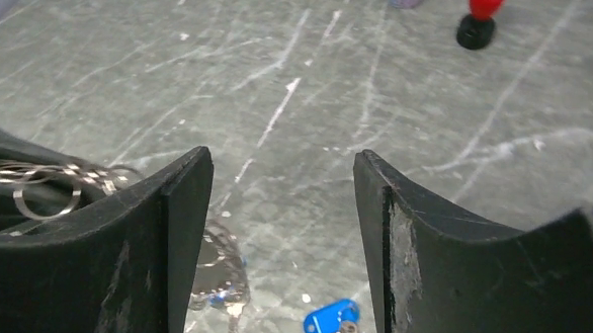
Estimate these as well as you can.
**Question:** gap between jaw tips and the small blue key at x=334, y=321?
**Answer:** Distance is 0.245 meters.

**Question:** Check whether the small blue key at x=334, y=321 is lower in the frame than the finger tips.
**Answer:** Yes.

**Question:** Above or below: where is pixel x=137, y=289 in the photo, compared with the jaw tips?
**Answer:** Pixel x=137, y=289 appears below the jaw tips in the photo.

